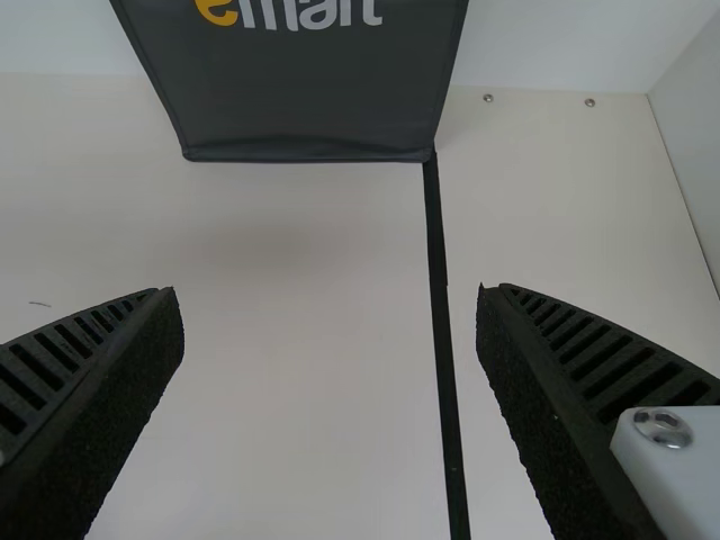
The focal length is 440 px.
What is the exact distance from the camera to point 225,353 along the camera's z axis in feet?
1.411

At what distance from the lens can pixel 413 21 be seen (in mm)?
367

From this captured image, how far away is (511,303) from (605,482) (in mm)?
48

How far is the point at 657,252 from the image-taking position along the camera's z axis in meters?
0.503

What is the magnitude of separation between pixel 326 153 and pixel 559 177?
0.939 ft

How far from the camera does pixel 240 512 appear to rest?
1.224 feet

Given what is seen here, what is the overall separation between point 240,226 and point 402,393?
0.817ft

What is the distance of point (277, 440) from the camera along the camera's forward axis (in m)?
0.399

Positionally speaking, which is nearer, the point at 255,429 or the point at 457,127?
the point at 255,429

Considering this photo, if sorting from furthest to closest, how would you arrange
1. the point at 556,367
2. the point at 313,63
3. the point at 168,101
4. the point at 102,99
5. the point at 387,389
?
the point at 102,99
the point at 168,101
the point at 387,389
the point at 313,63
the point at 556,367

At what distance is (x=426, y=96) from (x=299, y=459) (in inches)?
14.57

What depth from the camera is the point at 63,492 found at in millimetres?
67

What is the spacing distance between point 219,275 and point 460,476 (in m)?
0.306

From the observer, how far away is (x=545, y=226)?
51.0 cm

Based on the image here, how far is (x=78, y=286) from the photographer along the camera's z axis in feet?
1.486

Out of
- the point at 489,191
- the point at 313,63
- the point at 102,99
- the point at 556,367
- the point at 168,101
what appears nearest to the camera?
the point at 556,367

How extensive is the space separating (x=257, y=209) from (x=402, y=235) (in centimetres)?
16.6

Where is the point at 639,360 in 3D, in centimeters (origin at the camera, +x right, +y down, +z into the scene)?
(5.1, 1.7, 8.0)

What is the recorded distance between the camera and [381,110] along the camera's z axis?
46.0 centimetres

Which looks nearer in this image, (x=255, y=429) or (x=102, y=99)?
(x=255, y=429)

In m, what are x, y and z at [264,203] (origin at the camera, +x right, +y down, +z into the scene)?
(-0.110, -0.076, 0.505)

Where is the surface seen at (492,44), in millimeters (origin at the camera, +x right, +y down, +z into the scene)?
(162, -278, 540)
